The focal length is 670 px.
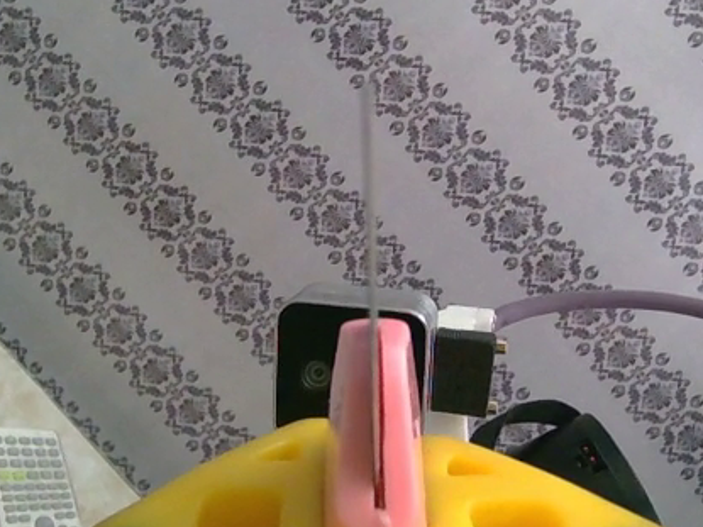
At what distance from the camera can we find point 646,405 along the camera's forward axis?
69.6cm

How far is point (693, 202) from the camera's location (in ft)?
2.093

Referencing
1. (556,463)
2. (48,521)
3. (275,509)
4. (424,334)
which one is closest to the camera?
(275,509)

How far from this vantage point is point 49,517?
0.592 m

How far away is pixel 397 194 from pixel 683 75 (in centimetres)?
29.6

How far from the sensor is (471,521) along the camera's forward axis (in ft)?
0.232

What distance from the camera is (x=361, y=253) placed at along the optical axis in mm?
691

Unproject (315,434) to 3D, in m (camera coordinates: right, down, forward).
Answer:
(-0.005, 0.023, 0.090)

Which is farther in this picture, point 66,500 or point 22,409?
point 22,409

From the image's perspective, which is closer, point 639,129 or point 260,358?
point 639,129

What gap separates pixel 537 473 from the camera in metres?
0.078

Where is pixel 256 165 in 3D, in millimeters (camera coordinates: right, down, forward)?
(-97, -101, 684)

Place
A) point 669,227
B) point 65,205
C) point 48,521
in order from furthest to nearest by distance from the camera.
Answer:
1. point 65,205
2. point 669,227
3. point 48,521

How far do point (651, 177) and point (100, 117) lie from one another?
562mm

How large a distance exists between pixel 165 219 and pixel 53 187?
0.127m

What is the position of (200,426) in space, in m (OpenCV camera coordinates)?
(-0.167, 0.180, 0.759)

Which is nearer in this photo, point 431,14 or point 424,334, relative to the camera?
point 424,334

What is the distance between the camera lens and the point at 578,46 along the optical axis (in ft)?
2.020

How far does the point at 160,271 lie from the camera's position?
0.724 metres

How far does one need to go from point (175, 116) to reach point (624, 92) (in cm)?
44.7

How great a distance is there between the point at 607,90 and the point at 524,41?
0.305ft

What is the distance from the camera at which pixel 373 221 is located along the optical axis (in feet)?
2.237

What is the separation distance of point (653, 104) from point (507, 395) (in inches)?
12.97
